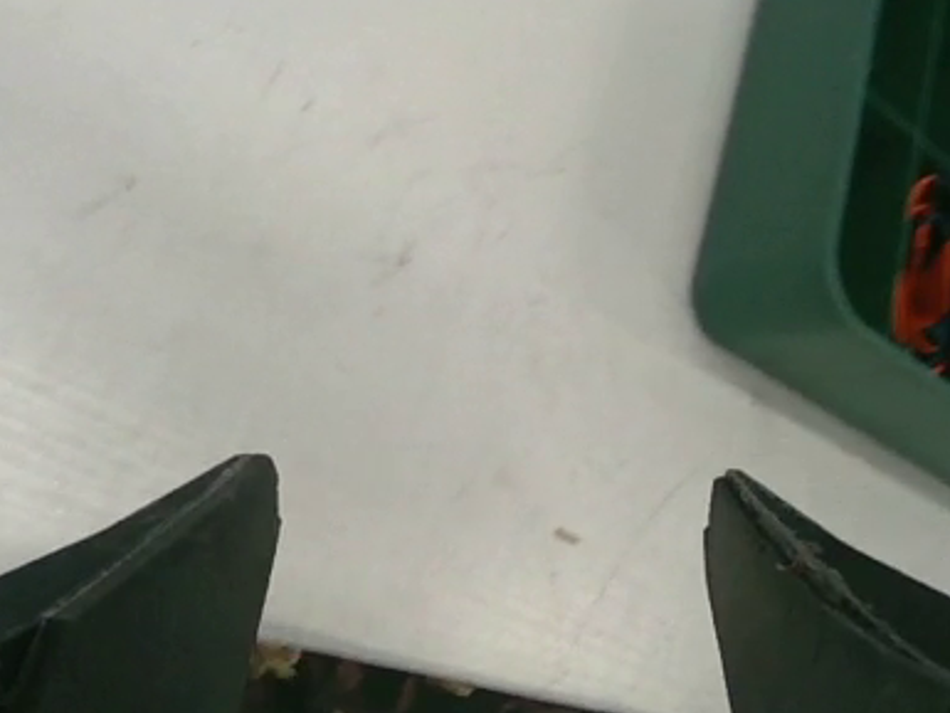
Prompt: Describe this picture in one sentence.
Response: Two dark gripper fingers reach over a scuffed pale surface, with the corner of an open container holding something orange-red at the right.

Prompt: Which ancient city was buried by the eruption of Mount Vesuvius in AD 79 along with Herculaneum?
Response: Pompeii

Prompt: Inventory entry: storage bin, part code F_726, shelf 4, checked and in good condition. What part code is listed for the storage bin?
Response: F_726

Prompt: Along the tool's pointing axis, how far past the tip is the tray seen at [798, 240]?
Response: 19.9 cm

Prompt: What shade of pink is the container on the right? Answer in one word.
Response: Green

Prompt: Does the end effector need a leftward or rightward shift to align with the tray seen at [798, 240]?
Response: right

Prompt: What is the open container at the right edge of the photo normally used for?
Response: It is normally used for holding or storing things.

